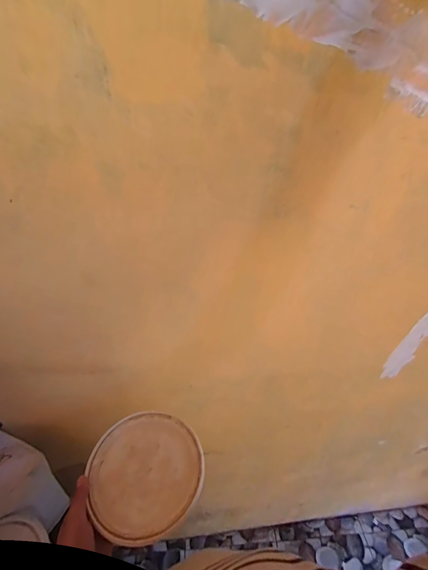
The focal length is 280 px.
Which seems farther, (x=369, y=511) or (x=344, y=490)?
(x=369, y=511)

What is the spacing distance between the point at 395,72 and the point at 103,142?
33.3 cm

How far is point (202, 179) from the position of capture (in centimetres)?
35.9

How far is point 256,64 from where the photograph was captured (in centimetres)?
29.0

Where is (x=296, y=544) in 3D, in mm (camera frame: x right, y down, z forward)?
(383, 1200, 1303)

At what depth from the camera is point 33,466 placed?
0.564m

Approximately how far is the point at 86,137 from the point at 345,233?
0.371 metres

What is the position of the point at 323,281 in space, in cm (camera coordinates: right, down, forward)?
(18.4, -0.6, 47.6)

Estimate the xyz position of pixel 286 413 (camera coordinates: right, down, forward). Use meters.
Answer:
(0.187, 0.332, 0.729)

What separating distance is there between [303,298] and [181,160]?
30.4 cm

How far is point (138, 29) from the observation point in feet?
0.863

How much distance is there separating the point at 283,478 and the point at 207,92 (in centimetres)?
121.5

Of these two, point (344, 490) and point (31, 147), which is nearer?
point (31, 147)

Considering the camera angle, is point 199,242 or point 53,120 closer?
point 53,120

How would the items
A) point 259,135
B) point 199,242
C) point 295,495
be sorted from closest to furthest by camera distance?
1. point 259,135
2. point 199,242
3. point 295,495

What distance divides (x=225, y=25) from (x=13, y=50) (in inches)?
7.89

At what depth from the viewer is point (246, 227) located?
0.405 meters

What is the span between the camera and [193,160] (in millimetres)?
343

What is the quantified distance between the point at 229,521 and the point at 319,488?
533 mm

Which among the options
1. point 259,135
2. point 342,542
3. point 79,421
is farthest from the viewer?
point 342,542

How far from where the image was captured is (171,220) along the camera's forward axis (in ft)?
1.274

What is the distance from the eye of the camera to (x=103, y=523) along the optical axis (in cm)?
40.0

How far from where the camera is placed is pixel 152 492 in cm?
43.6
